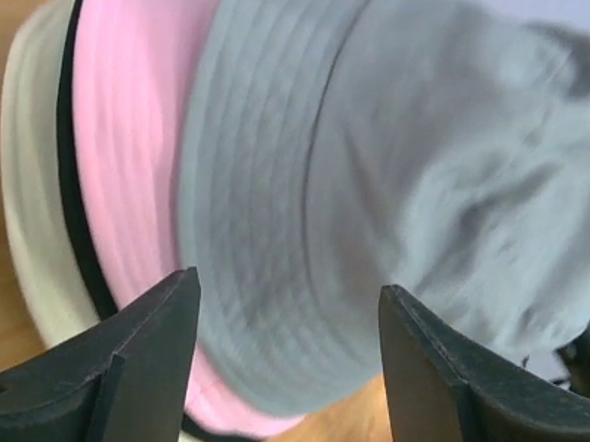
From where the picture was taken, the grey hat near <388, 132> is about 194 mm away.
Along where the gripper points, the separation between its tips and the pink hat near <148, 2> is 123 mm.
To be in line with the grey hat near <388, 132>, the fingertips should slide 32 mm to the right.
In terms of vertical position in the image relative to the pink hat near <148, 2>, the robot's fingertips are further down.
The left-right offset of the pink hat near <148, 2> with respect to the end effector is 56 mm to the left.
